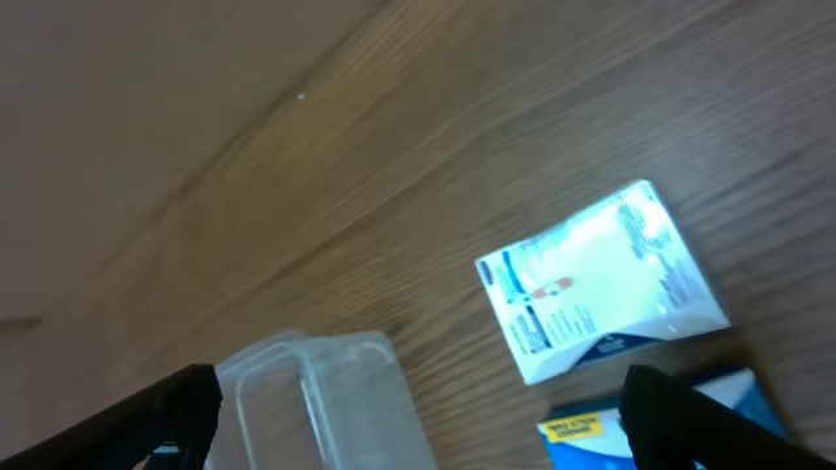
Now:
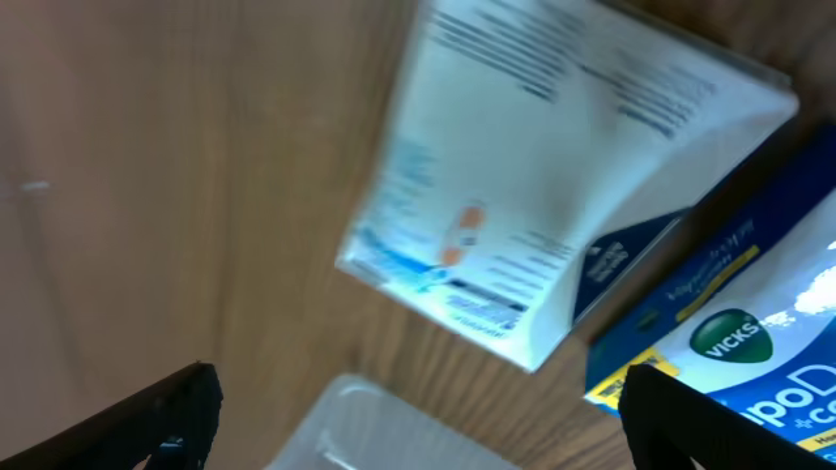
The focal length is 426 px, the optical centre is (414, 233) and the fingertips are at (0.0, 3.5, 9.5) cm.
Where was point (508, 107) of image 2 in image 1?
[620, 248]
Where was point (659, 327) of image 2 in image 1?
[613, 401]
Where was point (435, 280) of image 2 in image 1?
[520, 300]
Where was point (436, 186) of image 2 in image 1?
[562, 257]
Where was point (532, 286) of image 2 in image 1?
[563, 337]
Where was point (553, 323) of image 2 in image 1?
[559, 363]
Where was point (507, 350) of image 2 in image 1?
[522, 365]
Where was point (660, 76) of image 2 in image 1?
[685, 280]
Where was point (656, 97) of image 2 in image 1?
[679, 287]
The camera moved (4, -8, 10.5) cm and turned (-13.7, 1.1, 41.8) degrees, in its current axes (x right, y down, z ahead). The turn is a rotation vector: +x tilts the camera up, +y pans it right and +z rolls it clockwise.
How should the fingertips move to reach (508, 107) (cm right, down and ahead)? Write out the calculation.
In image 1: (620, 248)
Lens distortion: small
Corrected for the turn = (620, 248) rotated by (13.7, -1.1, -41.8) degrees = (541, 6)
Parallax in y = 6 - 107 = -101 px
Pixels from centre = 6 - 233 = -227 px
Depth = (focal length · move down - pixels from centre · move ahead) / parallax = (426 · (-8) - (-227) · 10.5) / (-101) = (-3408 - (-2383.5)) / (-101) = -1024.5 / (-101) = 10.1 cm
Right of the camera = (x - centre x) · depth / focal length = (508 - 414) · 10.1 / 426 = 2.2 cm
Down from the camera = (y - centre y) · depth / focal length = (107 - 233) · 10.1 / 426 = -3.0 cm
Offset = (right, down, depth) - fingertips = (2.2, -3.0, 10.1) - (0.0, 3.5, 9.5) = (2.2, -6.5, 0.6) cm
Is that point where the fingertips would close? no
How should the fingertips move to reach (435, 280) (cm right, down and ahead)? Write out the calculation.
In image 1: (520, 300)
Lens distortion: small
Corrected for the turn = (520, 300) rotated by (13.7, -1.1, -41.8) degrees = (495, 121)
Parallax in y = 121 - 280 = -159 px
Pixels from centre = 121 - 233 = -112 px
Depth = (focal length · move down - pixels from centre · move ahead) / parallax = (426 · (-8) - (-112) · 10.5) / (-159) = (-3408 - (-1176)) / (-159) = -2232 / (-159) = 14.0 cm
Right of the camera = (x - centre x) · depth / focal length = (435 - 414) · 14.0 / 426 = 0.7 cm
Down from the camera = (y - centre y) · depth / focal length = (280 - 233) · 14.0 / 426 = 1.5 cm
Offset = (right, down, depth) - fingertips = (0.7, 1.5, 14.0) - (0.0, 3.5, 9.5) = (0.7, -2.0, 4.5) cm
Is that point where the fingertips would close? no
